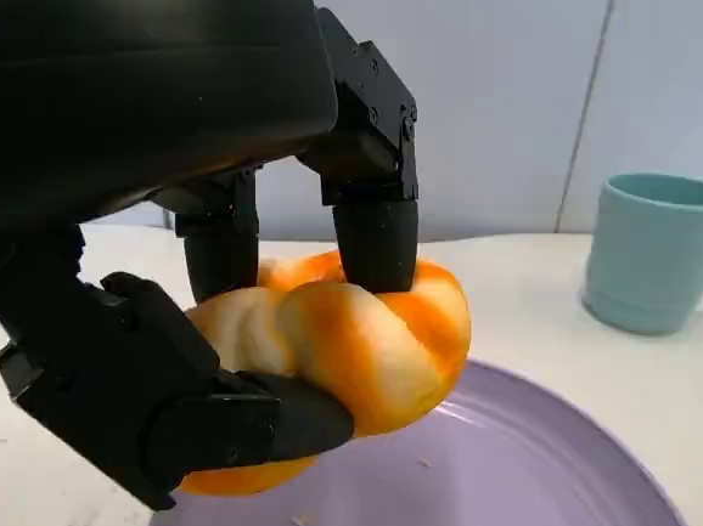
depth to point (158, 86) = 6 centimetres
point (642, 20) z distance from camera = 38 centimetres
point (659, 13) range from camera = 38 centimetres
point (693, 366) camera range = 31 centimetres
point (140, 80) distance from lens = 6 centimetres
nearer to lens (point (595, 32) / point (341, 451)) = point (341, 451)
